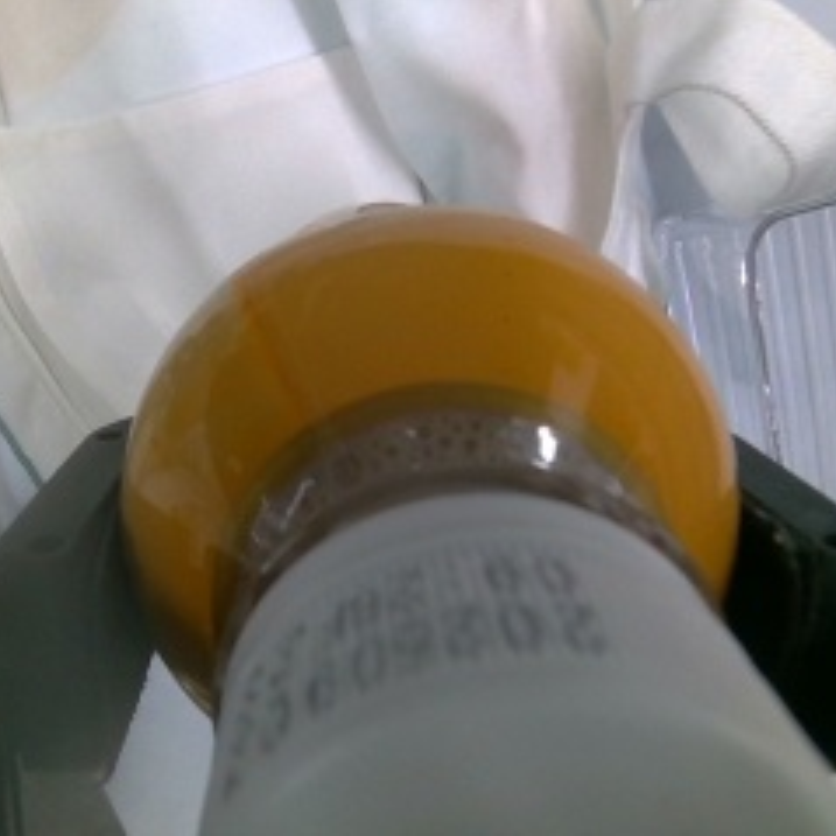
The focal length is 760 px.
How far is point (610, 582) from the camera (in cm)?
5.3
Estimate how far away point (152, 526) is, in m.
0.08
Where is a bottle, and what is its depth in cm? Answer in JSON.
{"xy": [431, 491], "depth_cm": 6.1}
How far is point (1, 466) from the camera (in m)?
0.30
